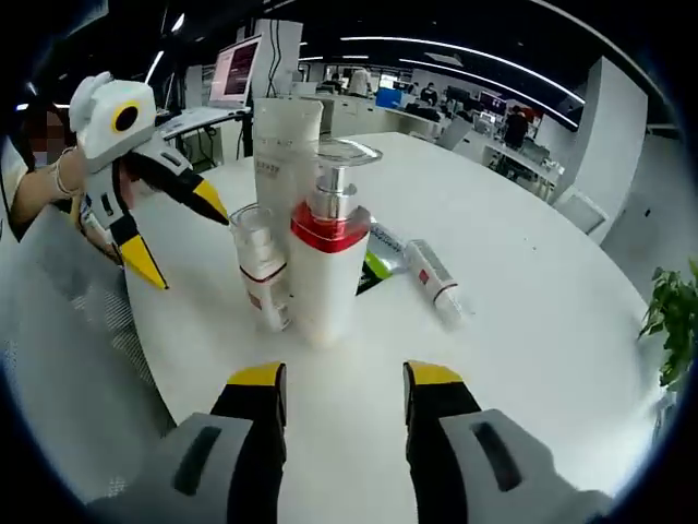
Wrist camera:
camera depth of pixel column 358, row 407 (cm) ... 16.2
closer to camera (pixel column 370, row 251 vs pixel column 228, row 133) ... pixel column 370, row 251
foreground pick, pixel column 216, row 169 vs pixel column 394, row 151 ... pixel column 216, row 169
pixel column 374, row 277 distance to camera (cm) ... 26.6
pixel column 398, row 71 / pixel column 374, row 277 distance (cm) ... 568.1
pixel column 398, row 71 camera range (cm) ... 376.8
distance from pixel column 216, row 169 to pixel column 370, row 251 (cm) ... 45.0
pixel column 358, row 407 to pixel column 228, row 133 dist (cm) ... 212.9
